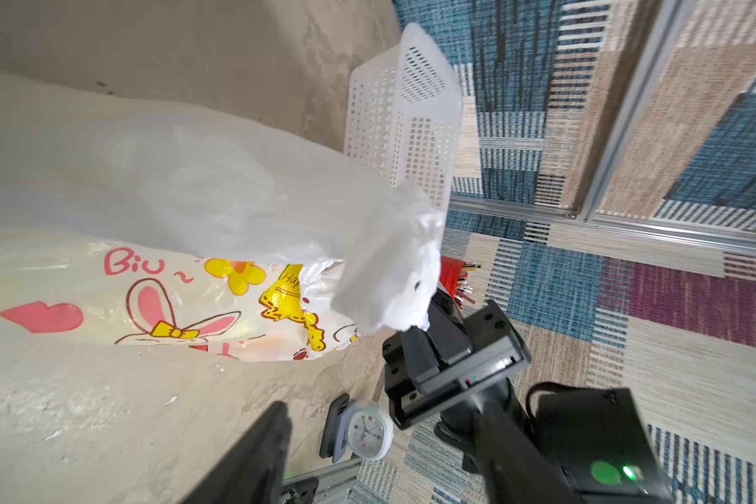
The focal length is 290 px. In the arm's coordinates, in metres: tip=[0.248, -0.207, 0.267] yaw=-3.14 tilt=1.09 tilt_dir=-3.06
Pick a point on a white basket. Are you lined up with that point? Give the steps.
White basket: pixel (393, 100)
Spot straight below the gripper: (67, 259)
Gap right in the image ≈ 0.288 m
Gap up in the image ≈ 0.106 m
Image right, in the arm's axes = (cos(yaw), sin(yaw)) = (cos(-3.14), sin(-3.14)) = (-1.000, -0.002)
Image up, in the arm's axes = (-sin(yaw), cos(yaw)) = (0.002, -1.000)
Move = gap right × image right + gap up × image up = 0.288 × (-1.000, -0.002) + 0.106 × (0.002, -1.000) = (-0.288, -0.107) m
Target = tip + move = (0.248, -0.207) + (-0.288, -0.107) = (-0.040, -0.314) m
Distance to move = √((-0.288)² + (-0.107)²) = 0.307 m
Lined up (within 0.02 m)? 0.307 ≥ 0.02, so no
